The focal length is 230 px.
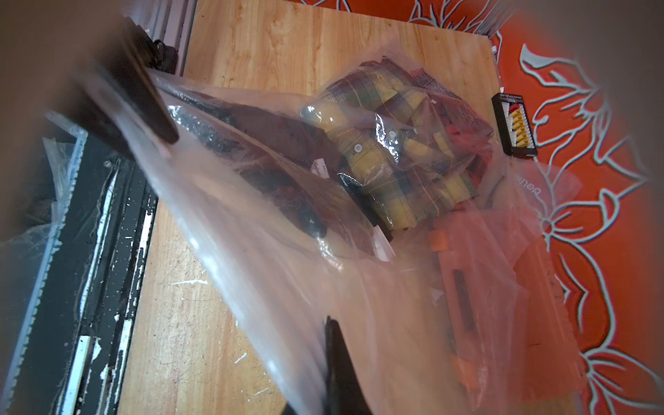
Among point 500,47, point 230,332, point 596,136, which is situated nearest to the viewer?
point 230,332

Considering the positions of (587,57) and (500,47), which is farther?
(500,47)

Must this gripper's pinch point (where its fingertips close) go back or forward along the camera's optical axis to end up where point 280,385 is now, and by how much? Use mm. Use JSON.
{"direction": "back", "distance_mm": 32}

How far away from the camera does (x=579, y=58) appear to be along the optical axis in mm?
444

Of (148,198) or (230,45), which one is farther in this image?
(230,45)

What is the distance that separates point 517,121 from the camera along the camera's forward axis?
522 mm

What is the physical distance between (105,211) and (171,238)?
108mm

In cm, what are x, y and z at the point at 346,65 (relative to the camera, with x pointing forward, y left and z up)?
(50.7, -4.7, 28.0)

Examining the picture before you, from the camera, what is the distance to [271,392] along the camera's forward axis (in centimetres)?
33.2

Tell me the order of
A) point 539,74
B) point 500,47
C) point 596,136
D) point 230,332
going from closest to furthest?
point 230,332 → point 596,136 → point 539,74 → point 500,47

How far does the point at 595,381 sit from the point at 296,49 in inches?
31.83

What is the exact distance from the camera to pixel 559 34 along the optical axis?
1.569 ft

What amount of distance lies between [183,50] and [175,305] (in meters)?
0.435

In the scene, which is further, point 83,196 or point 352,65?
point 352,65

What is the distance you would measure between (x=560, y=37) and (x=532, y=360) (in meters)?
0.578

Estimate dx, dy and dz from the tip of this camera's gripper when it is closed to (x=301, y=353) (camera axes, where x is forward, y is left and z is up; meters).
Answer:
(-0.023, 0.008, 0.007)

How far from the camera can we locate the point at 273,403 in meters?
0.328

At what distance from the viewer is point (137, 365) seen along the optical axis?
0.315m

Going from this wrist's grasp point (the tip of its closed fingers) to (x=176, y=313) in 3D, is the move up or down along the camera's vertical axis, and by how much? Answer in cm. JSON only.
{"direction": "down", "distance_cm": 9.9}

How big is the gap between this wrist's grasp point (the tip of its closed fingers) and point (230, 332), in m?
0.312

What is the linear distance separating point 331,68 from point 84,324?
0.581 metres

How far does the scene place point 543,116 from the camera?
503mm

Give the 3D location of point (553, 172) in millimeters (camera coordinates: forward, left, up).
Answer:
(480, -473, 59)

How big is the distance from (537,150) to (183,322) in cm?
74.8

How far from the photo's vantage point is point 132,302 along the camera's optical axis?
1.102 ft

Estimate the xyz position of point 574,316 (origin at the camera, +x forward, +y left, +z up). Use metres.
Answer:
(0.434, -0.466, -0.198)

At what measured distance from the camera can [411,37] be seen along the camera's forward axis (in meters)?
0.574
